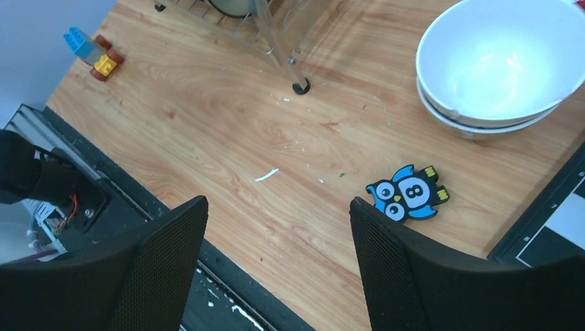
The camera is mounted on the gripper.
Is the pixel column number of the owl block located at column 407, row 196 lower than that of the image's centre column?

No.

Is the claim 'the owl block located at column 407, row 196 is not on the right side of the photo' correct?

No.

